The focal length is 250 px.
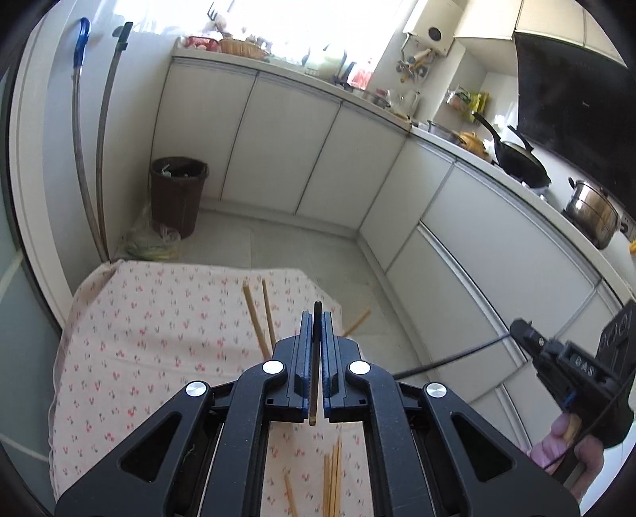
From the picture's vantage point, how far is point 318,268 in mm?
1178

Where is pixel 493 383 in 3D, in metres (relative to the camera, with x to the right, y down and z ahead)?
(0.556, 0.393, 0.554)

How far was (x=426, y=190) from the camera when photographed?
98.2cm

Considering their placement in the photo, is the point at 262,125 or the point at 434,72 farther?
the point at 434,72

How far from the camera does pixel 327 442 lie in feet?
1.089

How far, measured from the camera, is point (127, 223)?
78.1cm

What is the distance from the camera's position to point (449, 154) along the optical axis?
2.821 ft

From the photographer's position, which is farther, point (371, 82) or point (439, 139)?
point (371, 82)

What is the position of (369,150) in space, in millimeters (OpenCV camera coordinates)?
(258, -549, 1137)

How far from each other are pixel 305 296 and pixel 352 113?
888 millimetres

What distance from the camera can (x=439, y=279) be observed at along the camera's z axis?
0.866 m

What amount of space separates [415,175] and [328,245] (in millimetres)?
606

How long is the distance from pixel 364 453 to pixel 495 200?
826 millimetres

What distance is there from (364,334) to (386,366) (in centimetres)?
16.0

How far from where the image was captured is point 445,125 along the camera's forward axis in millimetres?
1294

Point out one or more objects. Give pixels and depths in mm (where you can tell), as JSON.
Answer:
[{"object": "cherry-print cloth", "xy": [159, 338], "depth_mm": 355}, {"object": "brown bin", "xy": [177, 195], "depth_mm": 784}, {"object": "black chopstick", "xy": [316, 358]}]

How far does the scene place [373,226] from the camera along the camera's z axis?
1332 mm

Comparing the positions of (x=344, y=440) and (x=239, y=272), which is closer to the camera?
(x=344, y=440)
